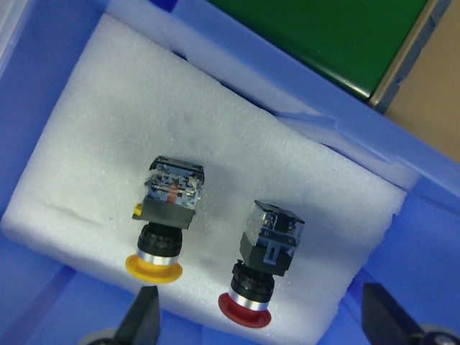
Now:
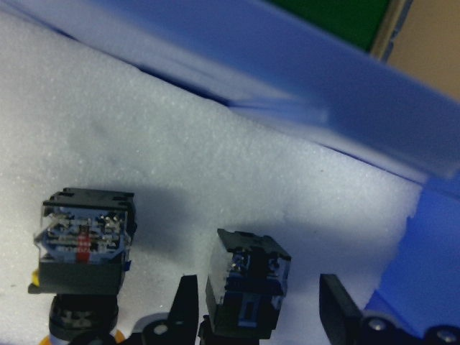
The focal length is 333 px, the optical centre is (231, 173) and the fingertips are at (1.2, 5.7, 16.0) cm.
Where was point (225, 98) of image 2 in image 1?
[273, 109]
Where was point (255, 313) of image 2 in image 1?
[276, 256]
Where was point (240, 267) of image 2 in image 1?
[270, 223]
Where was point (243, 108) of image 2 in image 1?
[286, 118]
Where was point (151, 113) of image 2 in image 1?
[223, 114]
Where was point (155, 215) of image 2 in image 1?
[213, 184]
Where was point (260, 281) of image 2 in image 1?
[282, 235]
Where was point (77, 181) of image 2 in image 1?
[167, 152]
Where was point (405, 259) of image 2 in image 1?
[389, 246]
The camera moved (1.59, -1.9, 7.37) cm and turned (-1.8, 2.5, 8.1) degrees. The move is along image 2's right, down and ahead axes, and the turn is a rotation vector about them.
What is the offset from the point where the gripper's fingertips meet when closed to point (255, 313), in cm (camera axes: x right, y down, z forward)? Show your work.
Same point in image 1: (276, 256)
Lens distortion: small
With the camera's turn undone = (276, 256) rotated by (1.8, -2.5, -8.1) degrees = (271, 239)
Shift in y = 239 - 313 = -74 px
Pixels from centre = 239 - 173 = 66 px
Depth = (focal length · move down - pixels from centre · move ahead) / shift = (333 · (-1.9) - 66 · 7.37) / (-74) = (-632.7 - 486.42) / (-74) = -1119.12 / (-74) = 15.1 cm
Right of the camera = (x - centre x) · depth / focal length = (255 - 231) · 15.1 / 333 = 1.1 cm
Down from the camera = (y - centre y) · depth / focal length = (313 - 173) · 15.1 / 333 = 6.3 cm
Offset = (right, down, depth) - fingertips = (1.1, 6.3, 15.1) - (1.2, 5.7, 16.0) = (-0.1, 0.6, -0.9) cm
Between the fingers? yes
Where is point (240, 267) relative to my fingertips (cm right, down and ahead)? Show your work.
Same point in image 1: (270, 223)
Lens distortion: small
With the camera's turn undone = (270, 223) rotated by (1.8, -2.5, -8.1) degrees = (261, 207)
Shift in y = 207 - 267 = -60 px
Pixels from centre = 207 - 173 = 34 px
Depth = (focal length · move down - pixels from centre · move ahead) / shift = (333 · (-1.9) - 34 · 7.37) / (-60) = (-632.7 - 250.58) / (-60) = -883.28 / (-60) = 14.7 cm
Right of the camera = (x - centre x) · depth / focal length = (240 - 231) · 14.7 / 333 = 0.4 cm
Down from the camera = (y - centre y) · depth / focal length = (267 - 173) · 14.7 / 333 = 4.1 cm
Offset = (right, down, depth) - fingertips = (0.4, 4.1, 14.7) - (1.2, 5.7, 16.0) = (-0.8, -1.6, -1.3) cm
Between the fingers? maybe
